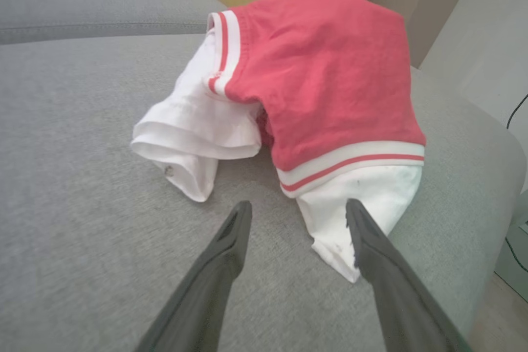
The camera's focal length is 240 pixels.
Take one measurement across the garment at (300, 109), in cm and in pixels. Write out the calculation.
True size ≈ 17.6 cm
Edges: (195, 55), (421, 172)
Size in pixels = √((421 - 195)² + (172 - 55)²) = 254 px
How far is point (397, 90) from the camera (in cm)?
16.2
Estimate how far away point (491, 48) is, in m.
0.710
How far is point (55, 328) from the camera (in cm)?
9.6
